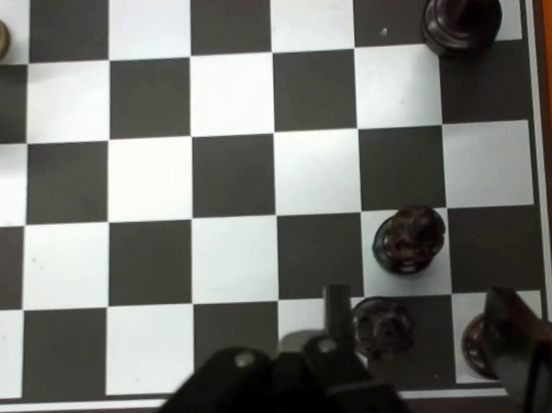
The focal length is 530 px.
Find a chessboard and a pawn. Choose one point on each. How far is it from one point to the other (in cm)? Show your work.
Chessboard: pixel (167, 169), depth ≈ 25.4 cm
Pawn: pixel (461, 22), depth ≈ 23.9 cm
Offset across the image ≈ 15.0 cm
Depth offset = 25.4 − 23.9 = 1.5 cm
Straight-line distance = √(offset across the image² + depth offset²) = √(15.0² + 1.5²) = 15.1 cm
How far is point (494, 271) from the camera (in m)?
0.245
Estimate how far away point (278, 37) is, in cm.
25.8
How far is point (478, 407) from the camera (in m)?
0.241
